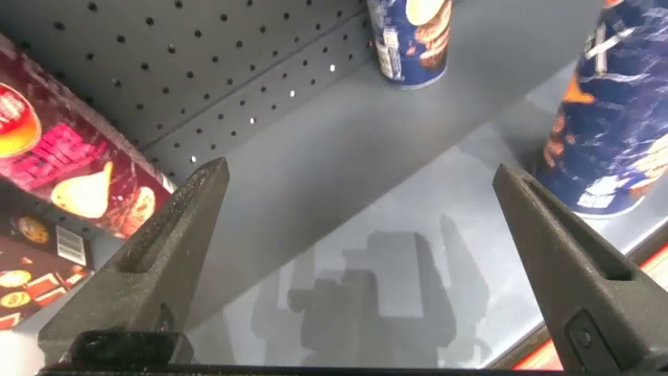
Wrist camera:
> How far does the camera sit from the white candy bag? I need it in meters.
I can't find the white candy bag in this picture.
> The surface at <602, 296> and the surface at <497, 150>: distance? I need it in meters.
The surface at <497, 150> lies at a distance from the surface at <602, 296> of about 0.23 m.
> The maroon can is how far from the camera? I need it in meters.
The depth of the maroon can is 0.21 m.
